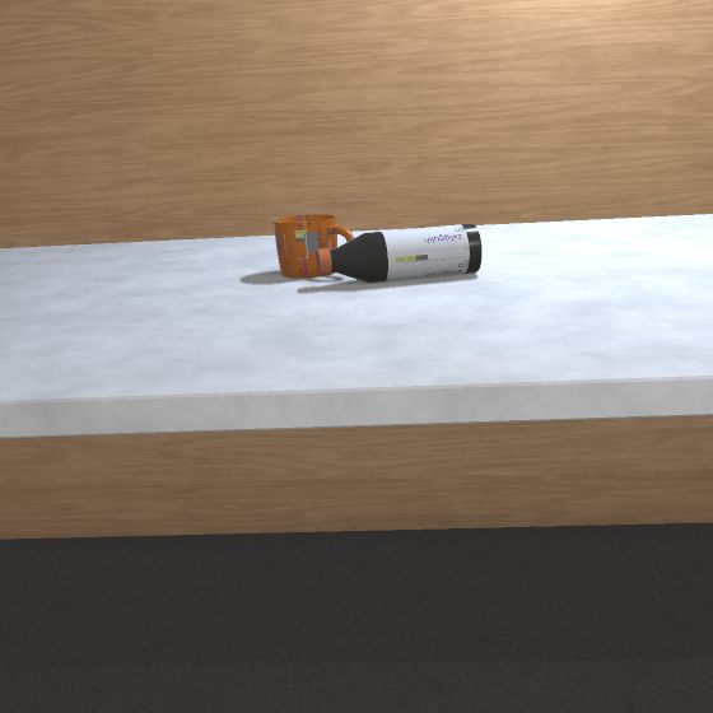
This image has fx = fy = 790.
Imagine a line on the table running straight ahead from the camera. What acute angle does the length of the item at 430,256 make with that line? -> 79 deg
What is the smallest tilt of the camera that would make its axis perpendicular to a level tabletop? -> 73 deg
